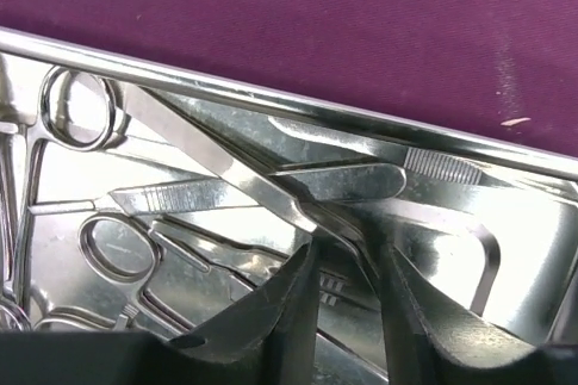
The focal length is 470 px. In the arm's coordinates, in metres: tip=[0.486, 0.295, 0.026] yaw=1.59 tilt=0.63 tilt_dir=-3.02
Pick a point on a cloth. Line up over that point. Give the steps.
Cloth: at (471, 18)
Where the gripper would land: (349, 249)
Error right in the picture ≈ 0.034 m
Error up in the picture ≈ 0.070 m
Picture right, in the arm's axes = (cos(yaw), sin(yaw)) = (cos(1.59), sin(1.59)) = (-0.019, 1.000)
Picture up, in the arm's axes = (-sin(yaw), cos(yaw)) = (-1.000, -0.019)
Move = error right × picture right + error up × picture up = 0.034 × (-0.019, 1.000) + 0.070 × (-1.000, -0.019) = (-0.071, 0.033) m
New position = tip + move = (0.486, 0.295) + (-0.071, 0.033) = (0.415, 0.328) m
Distance to move = √((-0.071)² + 0.033²) = 0.078 m
Lined up before the move (within 0.02 m)? 0.078 ≥ 0.02, so no
